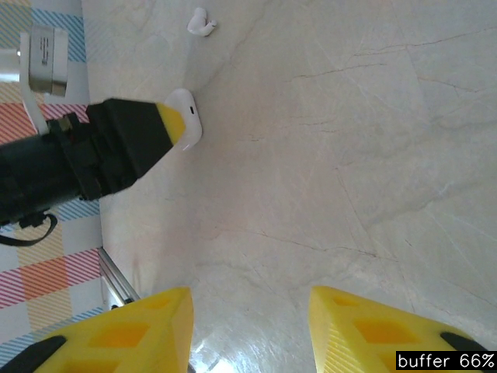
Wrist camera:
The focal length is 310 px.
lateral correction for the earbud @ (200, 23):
left
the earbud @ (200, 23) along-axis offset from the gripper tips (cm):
24
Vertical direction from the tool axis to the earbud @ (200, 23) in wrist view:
up
